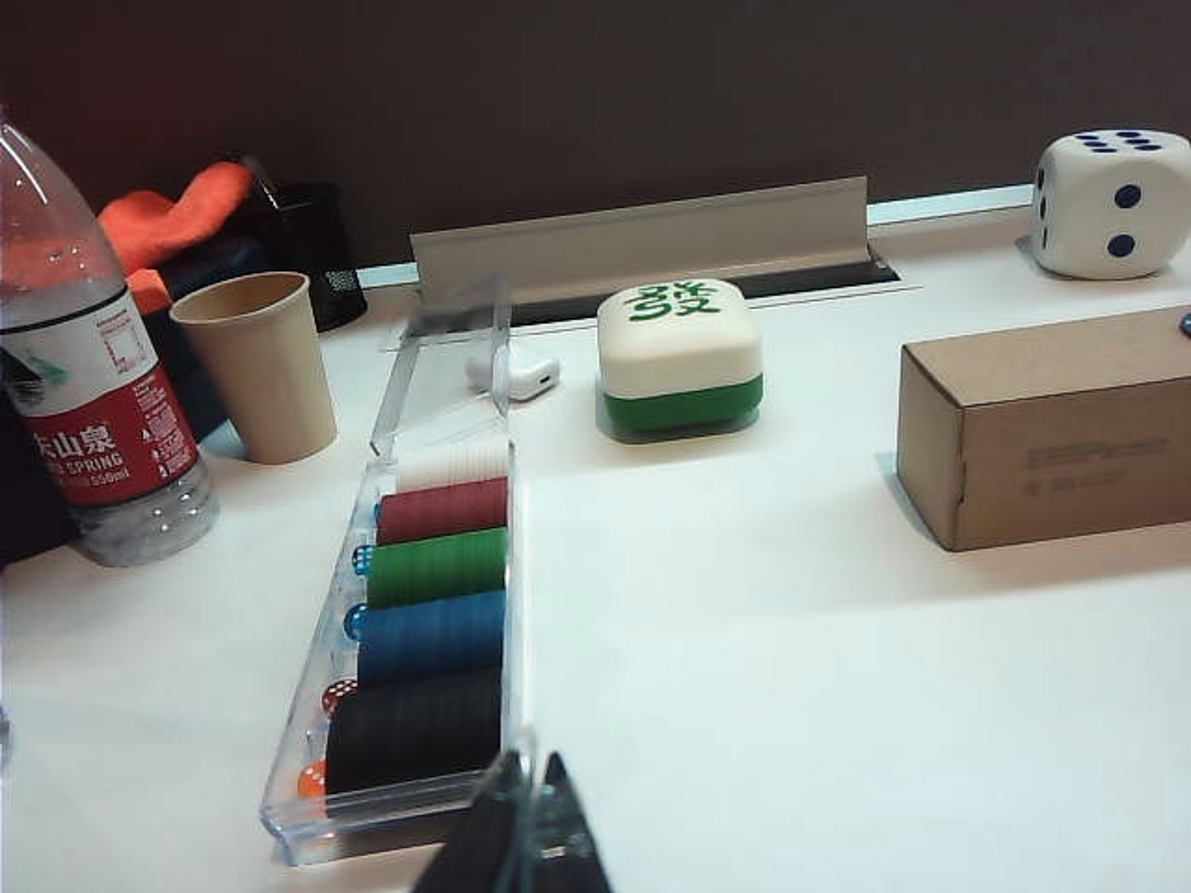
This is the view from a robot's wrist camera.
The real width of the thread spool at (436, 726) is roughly 3 centimetres.
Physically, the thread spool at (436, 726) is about 5 centimetres in length.
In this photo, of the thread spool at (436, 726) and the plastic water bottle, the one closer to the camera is the thread spool.
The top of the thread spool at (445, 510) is 4 centimetres above the table.
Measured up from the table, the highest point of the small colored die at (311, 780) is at 2 centimetres.
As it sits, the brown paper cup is 9 centimetres tall.
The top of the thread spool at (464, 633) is 4 centimetres above the table.
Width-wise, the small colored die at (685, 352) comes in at 8 centimetres.
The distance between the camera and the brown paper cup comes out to 45 centimetres.
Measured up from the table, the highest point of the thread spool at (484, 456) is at 4 centimetres.
